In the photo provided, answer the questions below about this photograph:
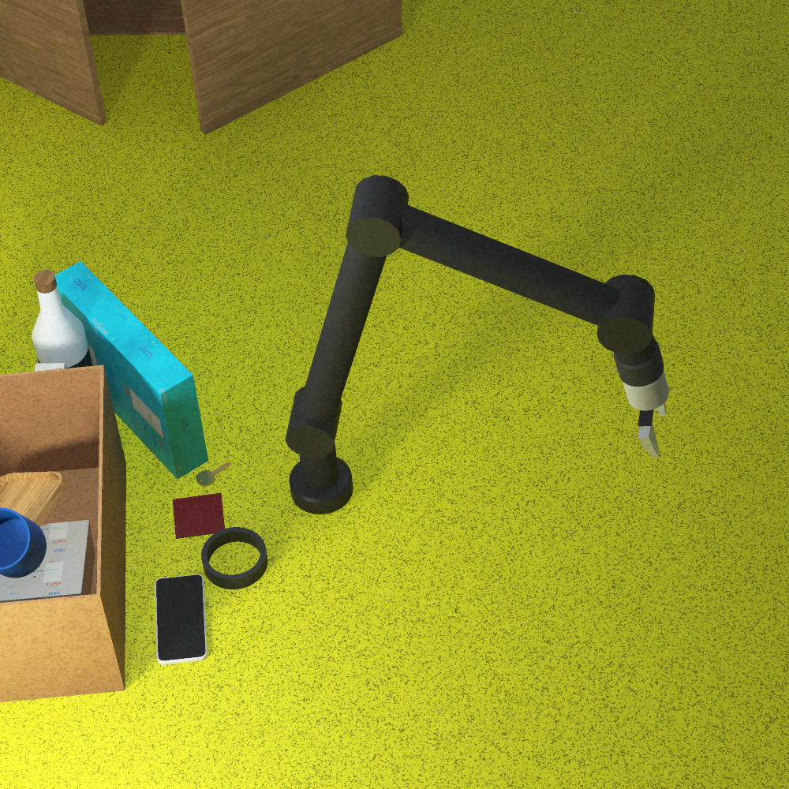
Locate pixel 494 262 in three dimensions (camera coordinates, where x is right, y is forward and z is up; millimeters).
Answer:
(125, 2567, 165)

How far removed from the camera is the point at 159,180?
3.46m

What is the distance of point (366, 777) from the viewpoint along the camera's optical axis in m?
2.69

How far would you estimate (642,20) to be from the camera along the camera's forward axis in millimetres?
3679

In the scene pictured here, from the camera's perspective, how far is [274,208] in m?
3.40

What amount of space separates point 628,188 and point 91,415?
1001mm

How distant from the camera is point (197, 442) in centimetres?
300.7

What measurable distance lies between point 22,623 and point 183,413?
43.3 cm

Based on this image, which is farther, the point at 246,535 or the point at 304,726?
the point at 246,535

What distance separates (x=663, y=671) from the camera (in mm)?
2775

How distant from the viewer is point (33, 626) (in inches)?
104.84

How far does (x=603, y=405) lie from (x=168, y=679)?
780mm

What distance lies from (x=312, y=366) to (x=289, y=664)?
40.9 cm

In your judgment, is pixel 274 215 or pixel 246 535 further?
pixel 274 215

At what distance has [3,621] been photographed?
2.65m

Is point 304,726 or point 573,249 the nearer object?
point 304,726

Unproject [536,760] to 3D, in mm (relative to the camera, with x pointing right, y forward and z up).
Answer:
(187, 2692, -480)

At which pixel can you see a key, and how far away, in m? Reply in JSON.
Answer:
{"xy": [210, 475], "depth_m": 3.030}
